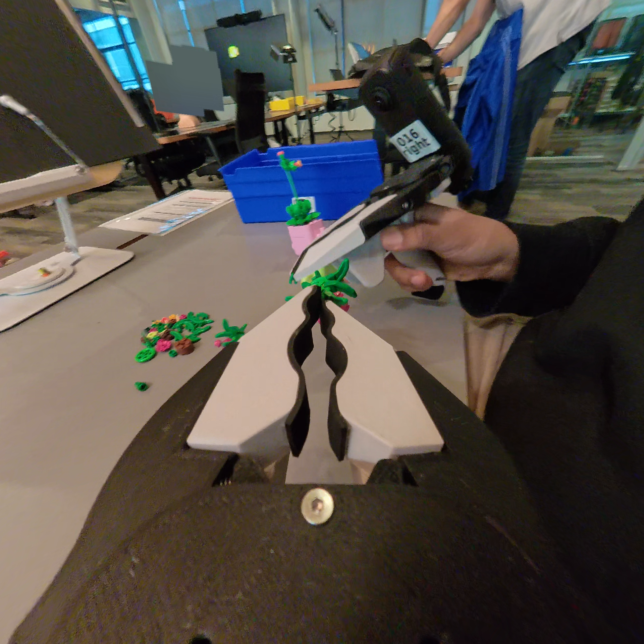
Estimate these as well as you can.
Question: From the camera, how far is the spot at pixel 546,400 in millimetres? Reply in plain English.
Answer: The camera is 192 mm from the spot at pixel 546,400.

Question: From the camera, how far is the spot at pixel 130,198 in millimetres? Reply in plain English.
Answer: The camera is 3467 mm from the spot at pixel 130,198.

Question: From the camera, how far is the spot at pixel 626,182 in millimetres? Reply in plain English.
Answer: The camera is 2417 mm from the spot at pixel 626,182.

Question: From the camera, how far is the spot at pixel 316,102 in millimetres? Reply in plain English.
Answer: The camera is 4067 mm from the spot at pixel 316,102.

Question: From the camera, how far is the spot at pixel 249,184 in millimetres? Reply in plain English.
Answer: The camera is 494 mm from the spot at pixel 249,184.

Question: From the camera, how far is the spot at pixel 511,324 in millimetres? Reply in plain English.
Answer: The camera is 320 mm from the spot at pixel 511,324.

Question: Kindly provide the distance between the spot at pixel 130,198 and the spot at pixel 626,182. [millimetres] Reply in plain English.
Answer: It's about 5298 mm.

